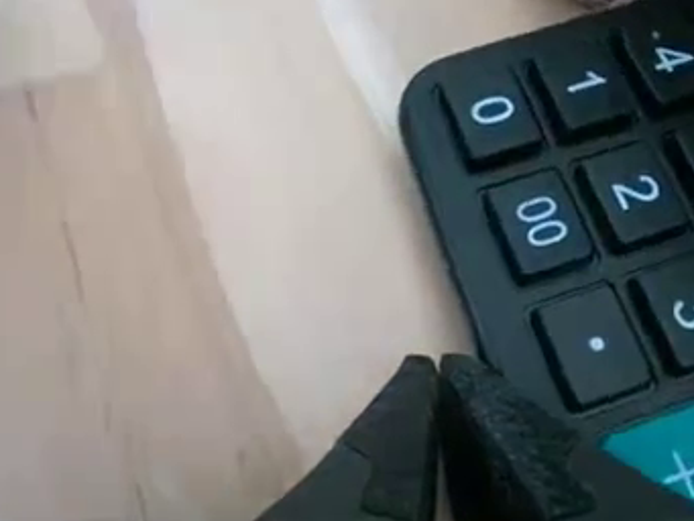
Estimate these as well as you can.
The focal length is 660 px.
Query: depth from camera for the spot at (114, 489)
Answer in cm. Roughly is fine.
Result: ~10 cm
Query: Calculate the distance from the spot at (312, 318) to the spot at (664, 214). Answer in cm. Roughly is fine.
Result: ~6 cm
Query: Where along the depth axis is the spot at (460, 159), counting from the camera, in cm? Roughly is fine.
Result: ~11 cm
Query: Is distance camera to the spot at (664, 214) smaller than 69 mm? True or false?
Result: false
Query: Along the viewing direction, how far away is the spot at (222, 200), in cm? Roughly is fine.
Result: ~12 cm
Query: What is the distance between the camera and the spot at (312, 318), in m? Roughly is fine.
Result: ~0.11 m
